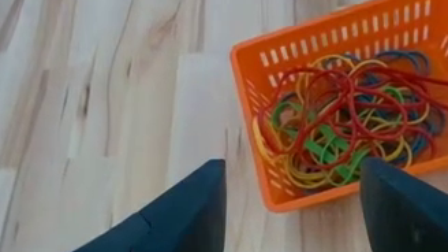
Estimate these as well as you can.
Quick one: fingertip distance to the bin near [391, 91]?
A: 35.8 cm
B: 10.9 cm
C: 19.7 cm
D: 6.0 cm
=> C
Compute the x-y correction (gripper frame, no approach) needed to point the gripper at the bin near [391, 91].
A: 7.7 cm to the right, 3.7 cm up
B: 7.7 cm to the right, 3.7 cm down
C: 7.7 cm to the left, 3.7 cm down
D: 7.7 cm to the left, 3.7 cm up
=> B
